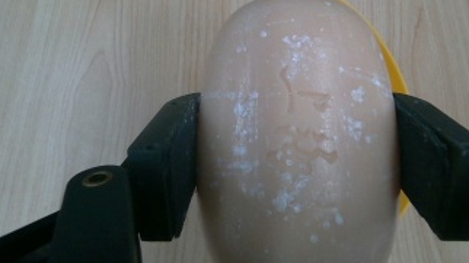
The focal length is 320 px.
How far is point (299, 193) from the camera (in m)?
0.067
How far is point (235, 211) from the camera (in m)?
0.070
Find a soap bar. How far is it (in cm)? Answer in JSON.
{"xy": [297, 176], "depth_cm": 6.8}
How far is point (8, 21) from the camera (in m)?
0.211
